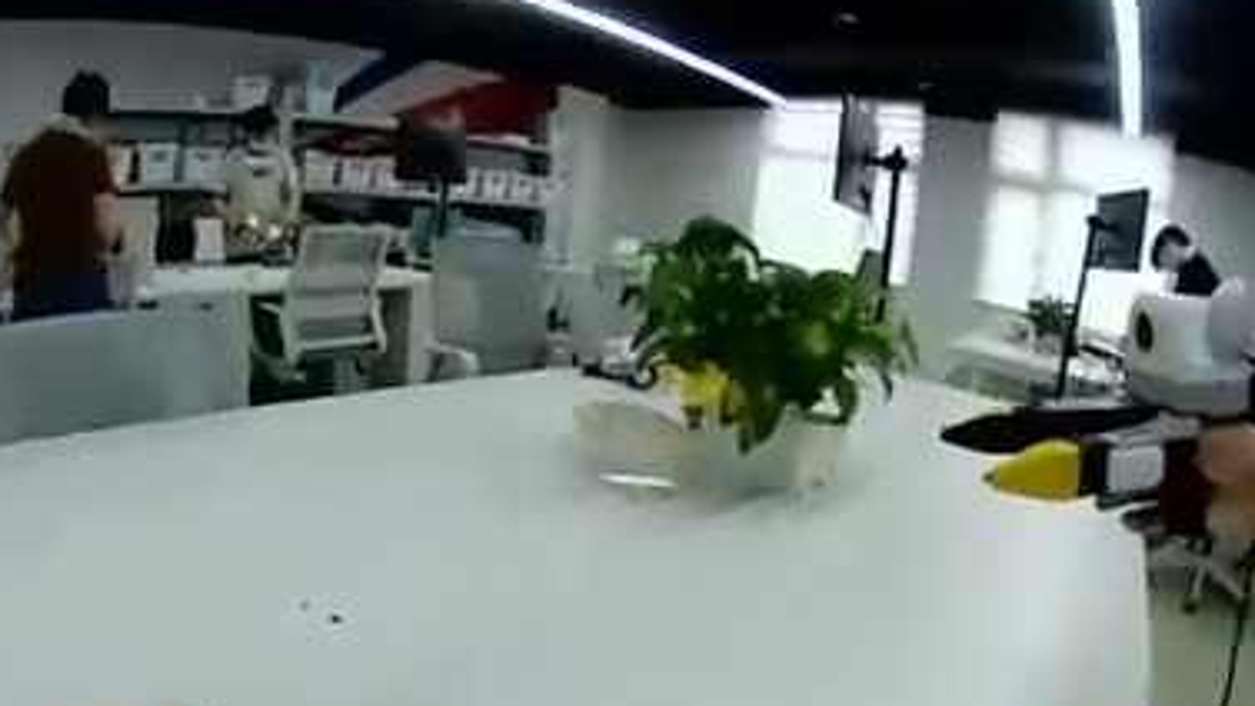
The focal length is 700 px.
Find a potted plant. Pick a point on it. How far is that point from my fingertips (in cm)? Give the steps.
Where the fingertips would meet: at (602, 679), depth: about 12.4 cm
Potted plant: at (770, 344), depth: about 82.1 cm
Ahead = object depth - fingertip depth = 82.1 - 12.4 = 69.7 cm
Right of the fingertips: about 18.6 cm
Down from the fingertips: about -12.6 cm
Distance = sqrt(ahead^2 + right^2 + down^2) = sqrt(69.7^2 + 18.6^2 + (-12.6)^2) = 73.2 cm
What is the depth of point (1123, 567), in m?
0.725
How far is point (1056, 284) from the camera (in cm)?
479.0
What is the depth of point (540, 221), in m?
6.767
